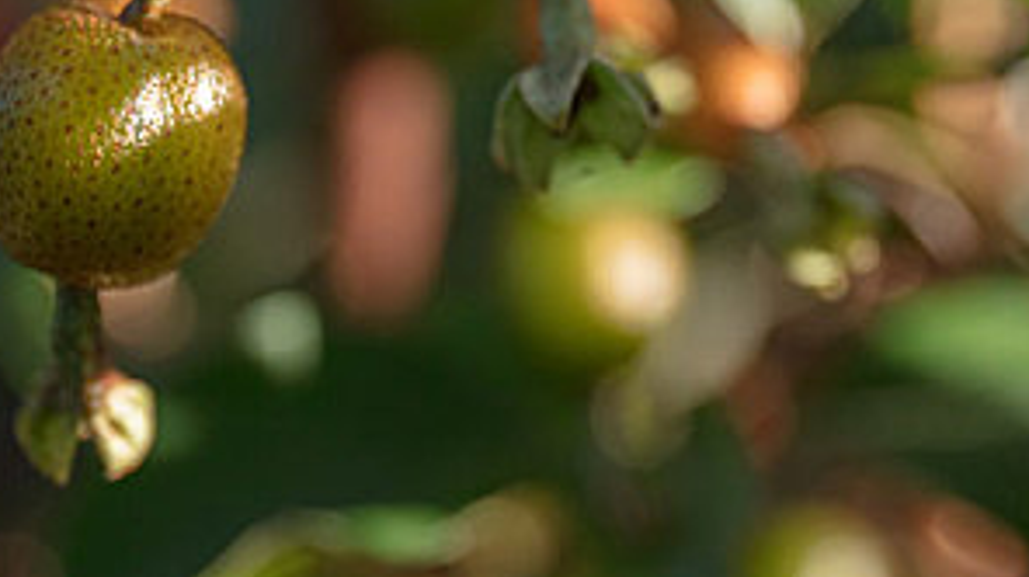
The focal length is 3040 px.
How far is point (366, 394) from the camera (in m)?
0.17
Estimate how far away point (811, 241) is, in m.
0.14
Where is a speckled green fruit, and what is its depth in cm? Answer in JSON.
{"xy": [106, 144], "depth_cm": 11.2}
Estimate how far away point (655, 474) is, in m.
0.17
